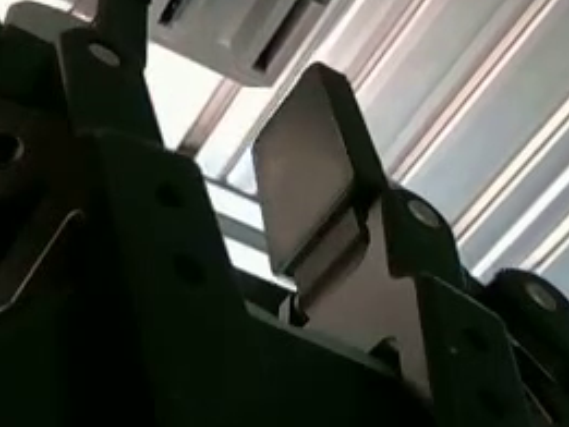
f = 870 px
Seen from the camera, the spot at pixel (x=190, y=258) lies at a depth of 8.6 cm.
The spot at pixel (x=260, y=262) sits 37.9 cm from the camera.
The distance separating the spot at pixel (x=57, y=179) and the spot at pixel (x=107, y=120) is roughly 1.1 cm.
